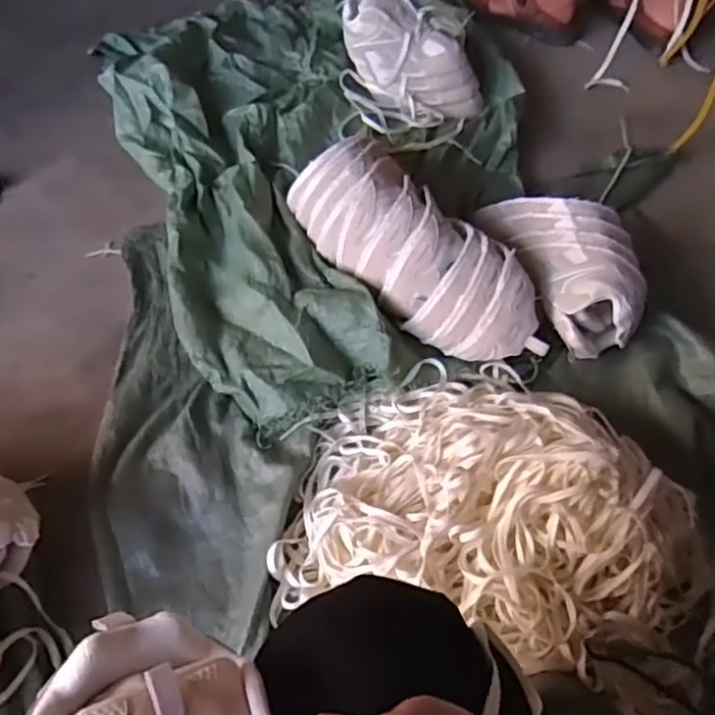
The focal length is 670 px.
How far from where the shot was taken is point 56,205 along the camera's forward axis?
3.704 feet

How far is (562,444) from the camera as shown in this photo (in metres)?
0.717

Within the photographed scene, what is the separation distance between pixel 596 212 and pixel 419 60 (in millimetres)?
494

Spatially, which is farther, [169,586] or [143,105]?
[143,105]

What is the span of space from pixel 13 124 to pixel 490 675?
1.255m

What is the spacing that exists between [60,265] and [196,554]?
53.2cm

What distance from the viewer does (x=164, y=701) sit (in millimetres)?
298

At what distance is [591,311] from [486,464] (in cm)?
34.6

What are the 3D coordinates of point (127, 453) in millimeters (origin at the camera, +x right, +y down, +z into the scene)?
(-289, 121, 850)

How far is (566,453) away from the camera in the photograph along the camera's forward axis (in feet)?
2.271

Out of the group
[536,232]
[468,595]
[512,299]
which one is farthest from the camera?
[536,232]

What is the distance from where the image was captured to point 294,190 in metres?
1.010

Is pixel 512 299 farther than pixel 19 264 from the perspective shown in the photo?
No

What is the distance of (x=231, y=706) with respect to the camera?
312 millimetres

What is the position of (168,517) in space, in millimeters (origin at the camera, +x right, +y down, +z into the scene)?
(-228, 193, 813)

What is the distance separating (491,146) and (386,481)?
2.213 feet

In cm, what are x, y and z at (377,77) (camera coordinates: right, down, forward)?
(3.7, -51.7, 124.6)

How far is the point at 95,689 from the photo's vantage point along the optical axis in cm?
33.6

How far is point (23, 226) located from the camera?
1.104 m

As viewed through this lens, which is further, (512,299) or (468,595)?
(512,299)

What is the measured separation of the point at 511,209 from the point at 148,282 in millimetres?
554

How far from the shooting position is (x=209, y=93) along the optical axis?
1252 mm

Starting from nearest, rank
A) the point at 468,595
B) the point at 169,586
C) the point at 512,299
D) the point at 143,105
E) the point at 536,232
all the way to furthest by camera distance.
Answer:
the point at 468,595 < the point at 169,586 < the point at 512,299 < the point at 536,232 < the point at 143,105
